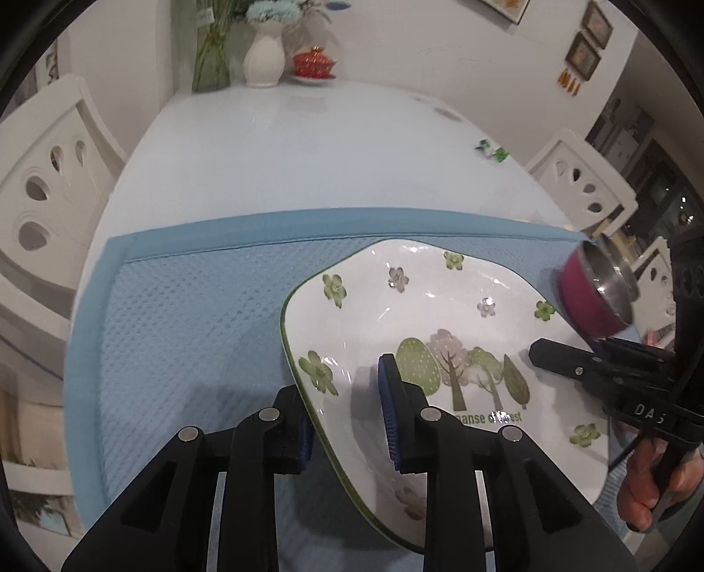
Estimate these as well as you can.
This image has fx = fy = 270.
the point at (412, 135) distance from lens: 397 millimeters
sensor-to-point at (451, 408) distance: 123 millimeters
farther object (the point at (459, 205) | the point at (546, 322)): The point at (459, 205)
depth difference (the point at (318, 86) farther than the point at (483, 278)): 309 millimeters
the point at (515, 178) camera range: 428 millimeters
